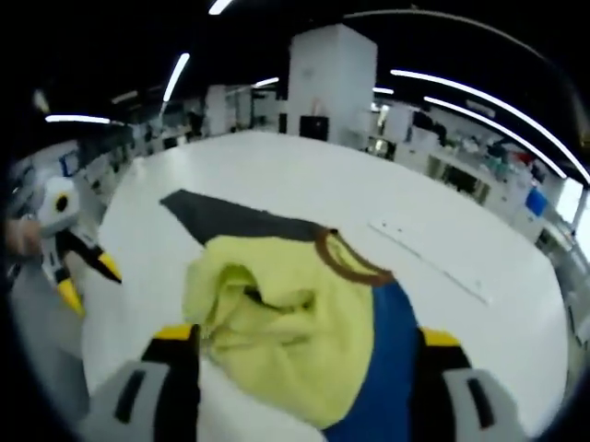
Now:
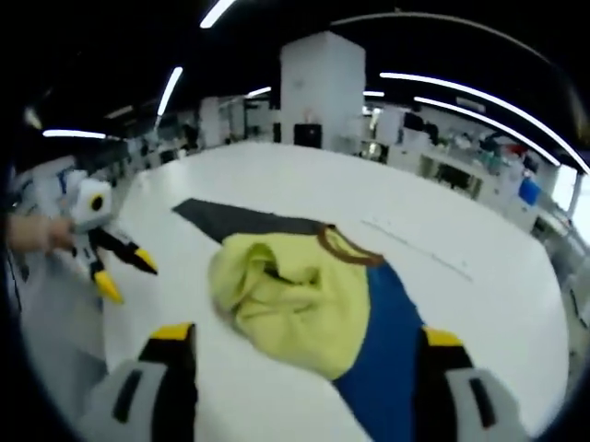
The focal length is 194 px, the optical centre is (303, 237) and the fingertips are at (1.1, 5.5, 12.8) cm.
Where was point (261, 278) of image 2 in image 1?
[241, 303]
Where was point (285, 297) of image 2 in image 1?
[268, 329]
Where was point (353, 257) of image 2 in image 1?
[357, 274]
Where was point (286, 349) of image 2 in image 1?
[269, 390]
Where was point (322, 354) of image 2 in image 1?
[312, 398]
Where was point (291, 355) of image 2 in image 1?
[276, 398]
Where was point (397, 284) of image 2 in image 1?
[407, 308]
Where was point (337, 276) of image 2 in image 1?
[337, 298]
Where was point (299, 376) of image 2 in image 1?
[284, 419]
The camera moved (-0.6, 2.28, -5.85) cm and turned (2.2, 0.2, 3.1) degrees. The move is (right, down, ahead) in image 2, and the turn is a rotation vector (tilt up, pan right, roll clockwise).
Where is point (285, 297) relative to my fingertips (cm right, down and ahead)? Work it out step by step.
Match in image 1: (268, 329)
Lens distortion: too large to triangulate
Depth by eye ~ 21.9 cm
Right of the camera ~ -2.1 cm
Down from the camera ~ 7.1 cm
From the fingertips = (right, down, depth) - fingertips = (-2.1, 7.1, 21.9) - (1.1, 5.5, 12.8) = (-3.2, 1.6, 9.1) cm
Between the fingers? no
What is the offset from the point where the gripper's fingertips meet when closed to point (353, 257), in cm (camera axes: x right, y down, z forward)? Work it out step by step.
Match in image 1: (357, 274)
Lens distortion: small
Without the rotation = (357, 274) rotated by (-2.2, -0.2, -3.1) degrees = (359, 279)
Parallax in y = 279 - 257 = 22 px
Pixels from centre = 279 - 237 = 42 px
Depth = (focal length * move down - pixels from centre * move ahead) / parallax = (194 * 2.28 - 42 * (-5.85)) / 22 = (442.32 - (-245.7)) / 22 = 688.02 / 22 = 31.3 cm
Right of the camera ~ 8.3 cm
Down from the camera ~ 3.2 cm
From the fingertips = (right, down, depth) - fingertips = (8.3, 3.2, 31.3) - (1.1, 5.5, 12.8) = (7.2, -2.3, 18.5) cm
Between the fingers? no
